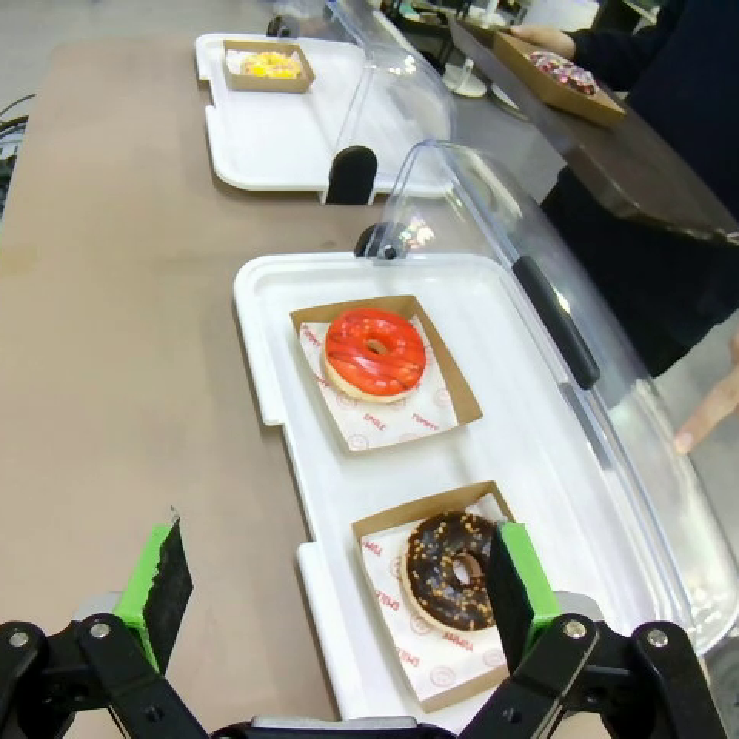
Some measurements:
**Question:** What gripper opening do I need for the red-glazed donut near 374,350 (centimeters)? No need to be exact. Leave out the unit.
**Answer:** 9

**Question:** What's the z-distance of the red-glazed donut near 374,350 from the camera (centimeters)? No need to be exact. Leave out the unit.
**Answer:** 48

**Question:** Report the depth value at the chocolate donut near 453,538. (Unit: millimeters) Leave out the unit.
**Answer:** 391

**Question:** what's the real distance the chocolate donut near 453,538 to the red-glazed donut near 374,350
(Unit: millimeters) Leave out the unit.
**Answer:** 173

